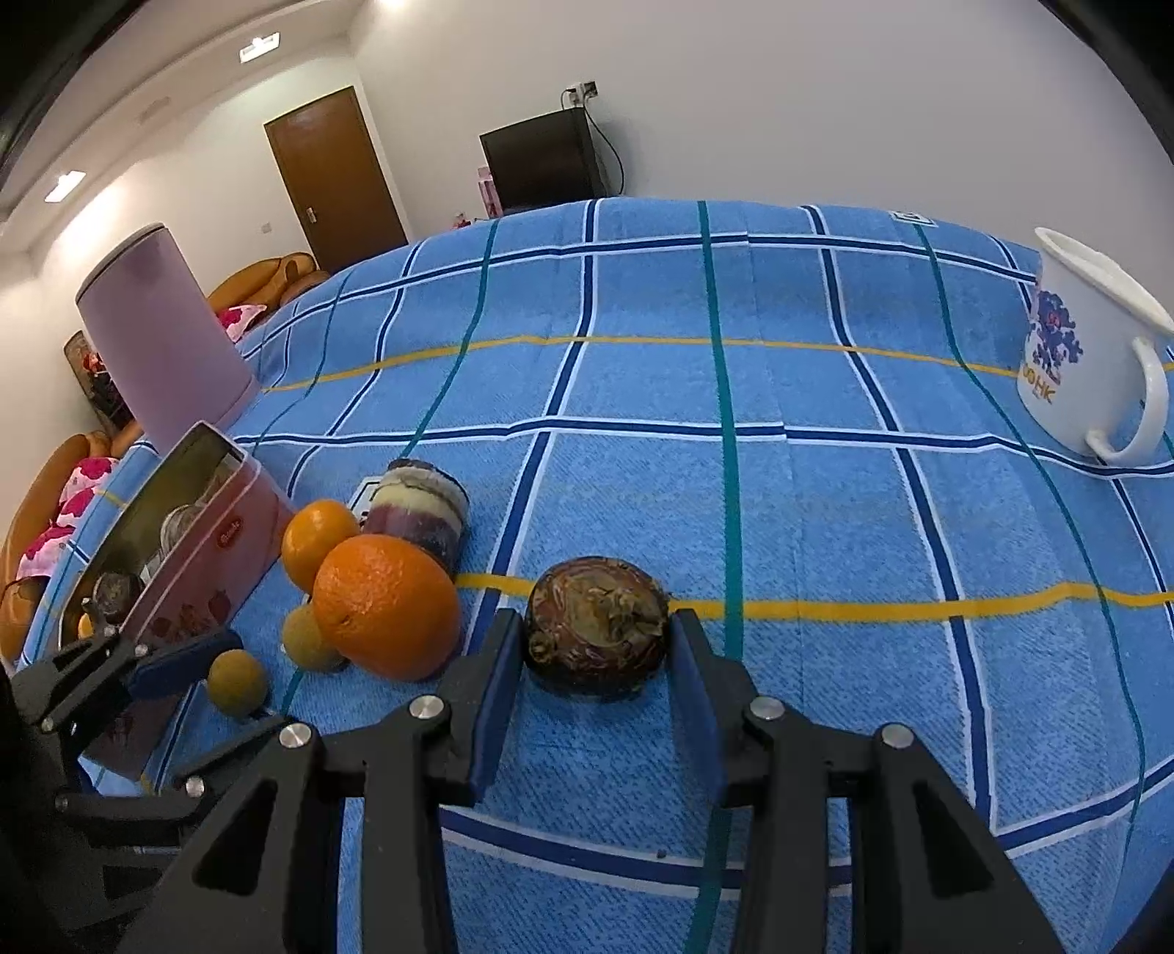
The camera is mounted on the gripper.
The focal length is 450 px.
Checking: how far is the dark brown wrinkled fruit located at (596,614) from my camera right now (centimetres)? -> ~11.0 centimetres
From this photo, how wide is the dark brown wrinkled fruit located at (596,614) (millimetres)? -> ~36 millimetres
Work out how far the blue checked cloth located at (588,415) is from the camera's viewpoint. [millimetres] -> ~197 millimetres
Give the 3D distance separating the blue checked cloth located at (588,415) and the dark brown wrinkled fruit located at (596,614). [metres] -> ~0.110 metres
